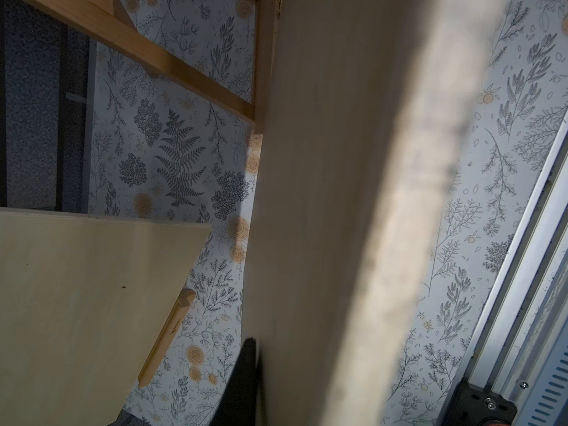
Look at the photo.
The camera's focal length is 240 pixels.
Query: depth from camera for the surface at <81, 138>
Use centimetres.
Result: Estimated at 45.1 centimetres.
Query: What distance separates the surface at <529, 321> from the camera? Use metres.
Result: About 0.343 metres.
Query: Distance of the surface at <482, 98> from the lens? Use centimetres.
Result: Close to 31.4 centimetres.
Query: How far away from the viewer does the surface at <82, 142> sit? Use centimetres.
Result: I'd estimate 45.4 centimetres.
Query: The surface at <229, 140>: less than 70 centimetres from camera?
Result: yes
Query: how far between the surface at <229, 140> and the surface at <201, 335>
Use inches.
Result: That's roughly 13.7 inches.
